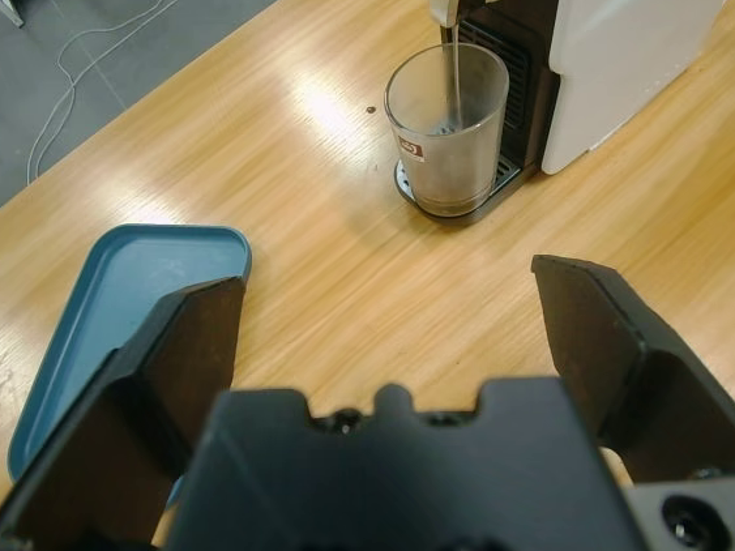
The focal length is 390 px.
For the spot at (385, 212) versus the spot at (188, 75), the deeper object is the spot at (188, 75).
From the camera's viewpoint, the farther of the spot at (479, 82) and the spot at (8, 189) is the spot at (8, 189).
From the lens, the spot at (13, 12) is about 96.9 inches away.
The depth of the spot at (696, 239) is 10.5 inches.
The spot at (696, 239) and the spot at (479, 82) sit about 7.4 inches from each other.
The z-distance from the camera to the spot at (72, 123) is 73.2 inches.
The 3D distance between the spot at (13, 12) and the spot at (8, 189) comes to 60.4 inches.
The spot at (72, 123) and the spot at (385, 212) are 83.9 inches apart.
